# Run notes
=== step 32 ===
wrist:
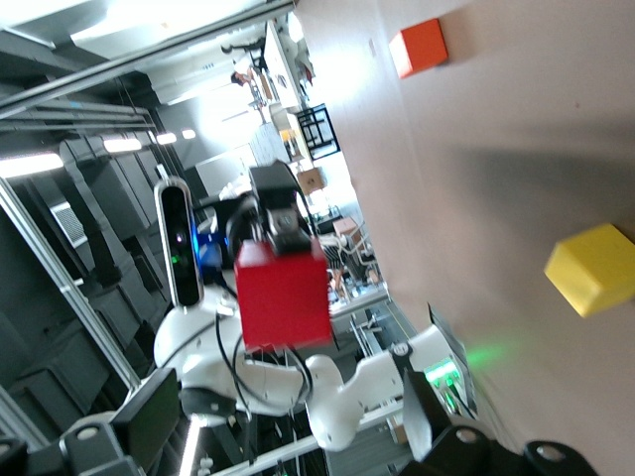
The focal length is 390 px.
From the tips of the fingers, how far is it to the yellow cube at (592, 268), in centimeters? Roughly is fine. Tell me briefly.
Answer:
Measured at the fingertips, my distance to the yellow cube at (592, 268) is 26 cm.
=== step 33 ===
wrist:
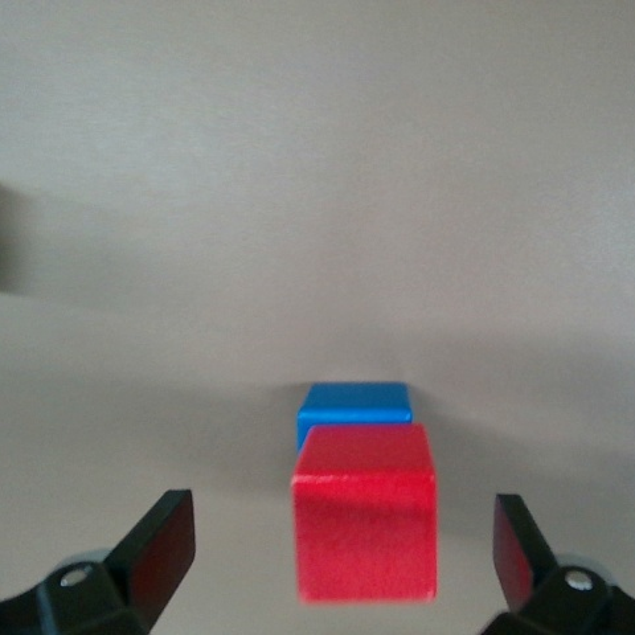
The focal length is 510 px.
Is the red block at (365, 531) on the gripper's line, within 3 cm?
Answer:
yes
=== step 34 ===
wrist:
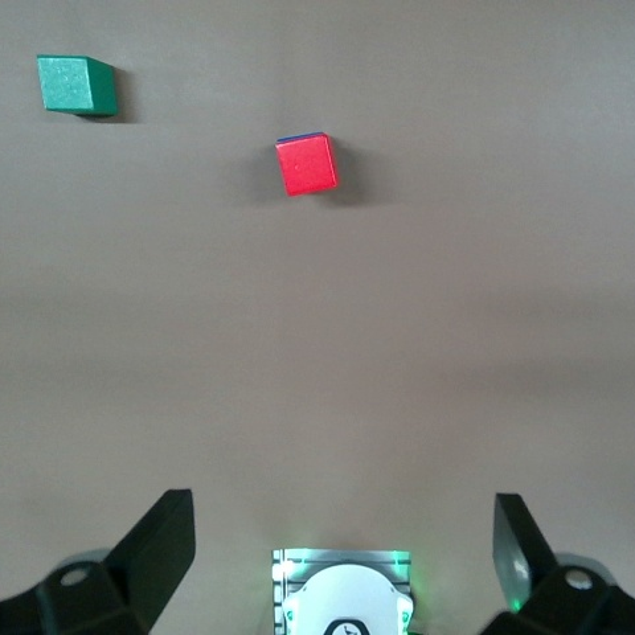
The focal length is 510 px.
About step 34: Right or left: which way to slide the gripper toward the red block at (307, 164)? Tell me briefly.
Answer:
Relative to the gripper, the red block at (307, 164) is on the left.
